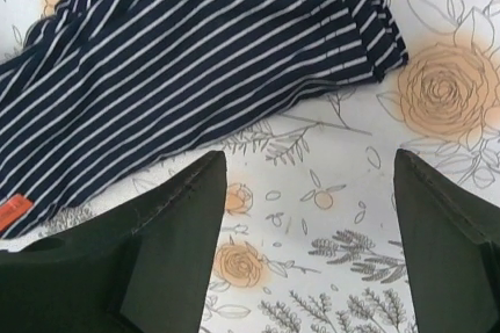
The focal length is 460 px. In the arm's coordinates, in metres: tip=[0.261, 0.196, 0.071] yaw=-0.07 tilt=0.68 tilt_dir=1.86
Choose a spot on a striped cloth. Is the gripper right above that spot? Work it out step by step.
Striped cloth: pixel (234, 7)
Going straight down, the gripper lands at: (346, 115)
Error right in the image ≈ -0.044 m
Error up in the image ≈ 0.048 m
Image right, in the arm's axes = (cos(yaw), sin(yaw)) = (cos(-0.07), sin(-0.07)) = (0.998, -0.070)
Image up, in the arm's axes = (-sin(yaw), cos(yaw)) = (0.070, 0.998)
Move = error right × image right + error up × image up = -0.044 × (0.998, -0.070) + 0.048 × (0.070, 0.998) = (-0.041, 0.051) m
Goal = tip + move = (0.261, 0.196) + (-0.041, 0.051) = (0.220, 0.247) m
Distance to move = √((-0.041)² + 0.051²) = 0.065 m
Lined up (within 0.02 m)? 0.065 ≥ 0.02, so no
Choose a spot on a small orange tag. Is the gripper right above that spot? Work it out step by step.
Small orange tag: pixel (17, 204)
Going straight down, the gripper lands at: (346, 115)
Error right in the image ≈ -0.172 m
Error up in the image ≈ -0.056 m
Image right, in the arm's axes = (cos(yaw), sin(yaw)) = (cos(-0.07), sin(-0.07)) = (0.998, -0.070)
Image up, in the arm's axes = (-sin(yaw), cos(yaw)) = (0.070, 0.998)
Move = error right × image right + error up × image up = -0.172 × (0.998, -0.070) + (-0.056) × (0.070, 0.998) = (-0.176, -0.044) m
Goal = tip + move = (0.261, 0.196) + (-0.176, -0.044) = (0.085, 0.152) m
Distance to move = √((-0.176)² + (-0.044)²) = 0.181 m
Lined up (within 0.02 m)? 0.181 ≥ 0.02, so no
